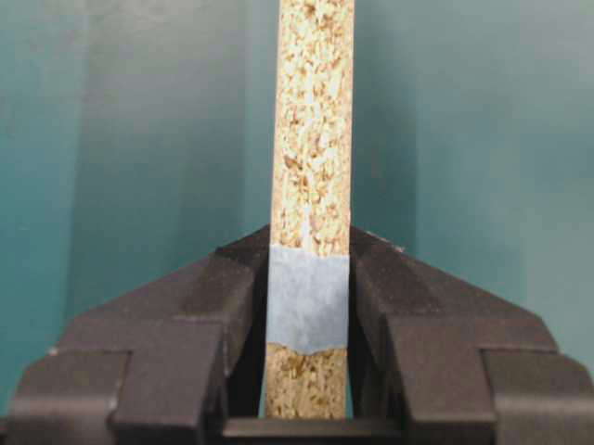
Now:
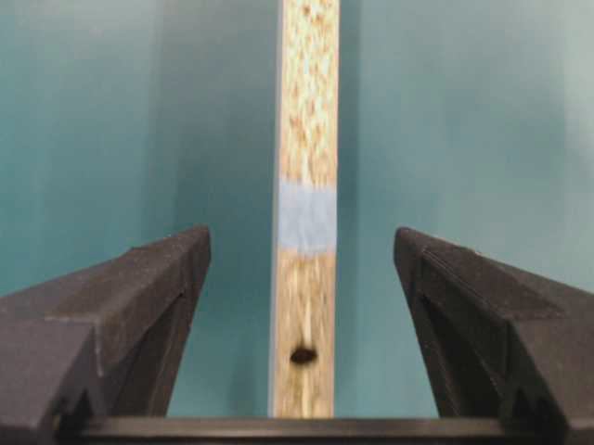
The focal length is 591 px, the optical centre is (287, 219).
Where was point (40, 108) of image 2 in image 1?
[26, 193]
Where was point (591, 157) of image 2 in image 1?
out of view
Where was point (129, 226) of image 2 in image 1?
hidden
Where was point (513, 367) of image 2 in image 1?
on the gripper
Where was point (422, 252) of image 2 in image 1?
on the gripper
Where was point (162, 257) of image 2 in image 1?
on the gripper
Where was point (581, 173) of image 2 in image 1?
out of view
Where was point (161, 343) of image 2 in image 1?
on the gripper
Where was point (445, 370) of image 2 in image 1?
on the gripper
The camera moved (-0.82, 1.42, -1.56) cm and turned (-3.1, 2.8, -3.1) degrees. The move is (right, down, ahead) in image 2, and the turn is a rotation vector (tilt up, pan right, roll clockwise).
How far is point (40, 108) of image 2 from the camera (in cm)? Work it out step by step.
In image 1: (26, 193)
Lens distortion: small
With the camera's turn undone = (26, 193) rotated by (3.1, -2.8, 3.1) degrees = (-8, 145)
Disparity in x = -8 - 40 = -48 px
Pixels from centre = -8 - 287 = -295 px
Depth = (focal length * move right - pixels from centre * move ahead) / disparity = (591 * (-0.82) - (-295) * (-1.56)) / (-48) = (-484.62 - 460.2) / (-48) = -944.82 / (-48) = 19.7 cm
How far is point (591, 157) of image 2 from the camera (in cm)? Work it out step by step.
In image 1: out of view, so can't triangulate
Depth ≈ 21.0 cm
